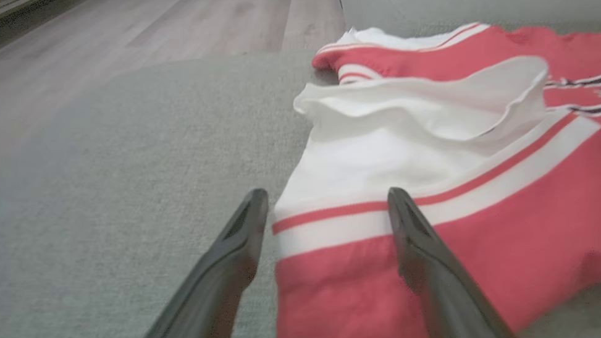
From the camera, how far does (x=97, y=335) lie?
0.363 ft

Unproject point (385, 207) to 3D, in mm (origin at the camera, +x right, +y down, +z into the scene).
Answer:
(31, 14, 108)

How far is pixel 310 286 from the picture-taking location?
94 mm

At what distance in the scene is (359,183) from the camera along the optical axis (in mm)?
119

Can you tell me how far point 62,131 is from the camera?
0.239 m

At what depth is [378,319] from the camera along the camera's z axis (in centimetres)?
8.6

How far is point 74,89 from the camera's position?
1135 millimetres

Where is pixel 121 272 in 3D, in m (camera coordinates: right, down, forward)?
(-0.073, 0.043, 0.128)

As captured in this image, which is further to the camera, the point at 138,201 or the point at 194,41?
the point at 194,41

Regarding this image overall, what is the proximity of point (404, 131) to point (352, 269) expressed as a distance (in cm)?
7.3

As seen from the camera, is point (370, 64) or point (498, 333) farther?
point (370, 64)

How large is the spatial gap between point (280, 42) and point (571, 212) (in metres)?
1.304

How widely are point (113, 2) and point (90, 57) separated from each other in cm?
98.6

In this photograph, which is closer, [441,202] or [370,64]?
[441,202]

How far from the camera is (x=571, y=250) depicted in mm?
88

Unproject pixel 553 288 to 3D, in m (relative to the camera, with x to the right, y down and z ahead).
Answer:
(0.078, 0.037, 0.084)

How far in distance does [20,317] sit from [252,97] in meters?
0.168

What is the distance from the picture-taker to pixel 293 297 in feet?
0.310

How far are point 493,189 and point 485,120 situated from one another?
3.8 centimetres

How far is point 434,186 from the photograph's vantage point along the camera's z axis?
4.57 inches

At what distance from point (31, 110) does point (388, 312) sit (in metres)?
1.351

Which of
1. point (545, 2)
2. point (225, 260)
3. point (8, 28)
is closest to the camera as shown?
point (225, 260)

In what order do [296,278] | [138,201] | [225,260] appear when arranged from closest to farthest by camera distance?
[225,260] < [296,278] < [138,201]
